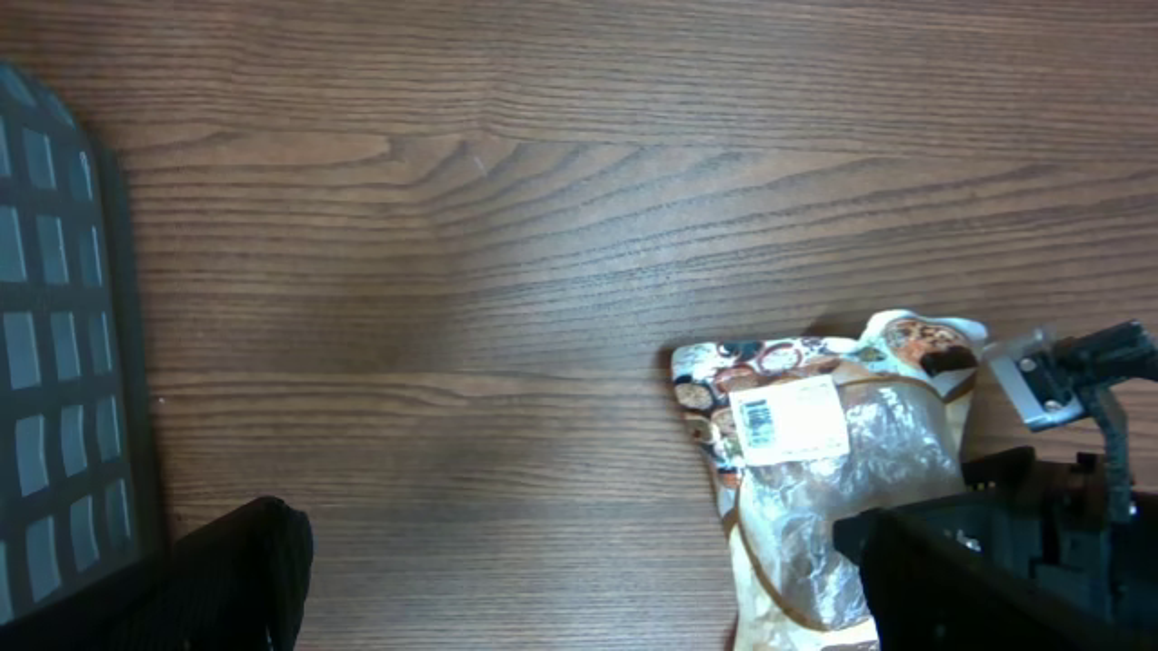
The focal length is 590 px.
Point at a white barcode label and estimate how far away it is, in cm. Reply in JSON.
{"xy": [789, 415], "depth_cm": 29.4}
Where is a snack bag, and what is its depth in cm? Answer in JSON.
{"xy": [825, 415], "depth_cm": 29.2}
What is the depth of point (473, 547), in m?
0.313
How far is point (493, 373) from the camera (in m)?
0.310
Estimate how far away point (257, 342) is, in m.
0.297
